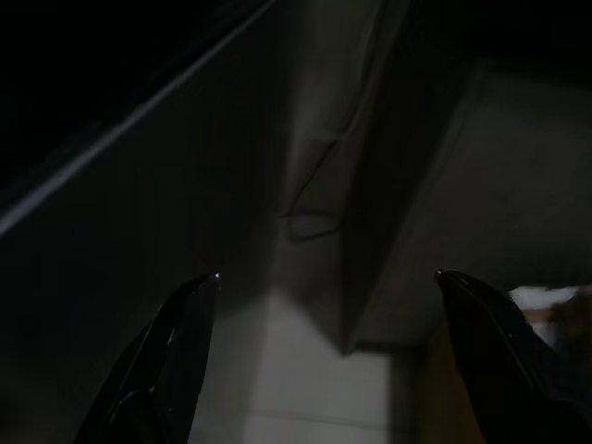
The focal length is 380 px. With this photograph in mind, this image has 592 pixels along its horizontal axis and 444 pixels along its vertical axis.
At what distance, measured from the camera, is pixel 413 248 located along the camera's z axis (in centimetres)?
62.5

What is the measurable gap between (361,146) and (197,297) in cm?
97.0

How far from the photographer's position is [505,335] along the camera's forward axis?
0.253 feet

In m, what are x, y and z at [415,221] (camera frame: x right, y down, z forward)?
(0.193, 0.010, 0.587)

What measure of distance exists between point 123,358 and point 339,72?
0.93 meters

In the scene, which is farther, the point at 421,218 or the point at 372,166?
the point at 372,166

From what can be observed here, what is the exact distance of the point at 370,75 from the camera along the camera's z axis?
2.953ft

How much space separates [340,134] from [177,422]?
1.00m

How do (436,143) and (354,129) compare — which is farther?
(354,129)

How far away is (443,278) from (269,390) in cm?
87.5

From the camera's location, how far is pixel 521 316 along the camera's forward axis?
8.2 cm

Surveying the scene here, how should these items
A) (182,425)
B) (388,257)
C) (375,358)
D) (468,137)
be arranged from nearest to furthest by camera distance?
(182,425) → (468,137) → (388,257) → (375,358)

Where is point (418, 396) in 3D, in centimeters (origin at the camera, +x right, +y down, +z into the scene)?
(29.4, 42.4, 86.7)

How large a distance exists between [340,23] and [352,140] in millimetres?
294

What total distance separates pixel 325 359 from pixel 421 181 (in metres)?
0.59

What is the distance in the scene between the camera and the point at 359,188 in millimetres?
966

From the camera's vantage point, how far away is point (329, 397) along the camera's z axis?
2.923 feet

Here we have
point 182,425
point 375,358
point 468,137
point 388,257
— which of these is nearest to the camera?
point 182,425

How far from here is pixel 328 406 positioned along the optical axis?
876 mm

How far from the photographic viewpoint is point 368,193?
2.815ft

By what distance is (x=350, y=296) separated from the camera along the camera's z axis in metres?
0.92

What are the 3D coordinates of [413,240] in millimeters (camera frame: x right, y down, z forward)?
(197, 42, 613)
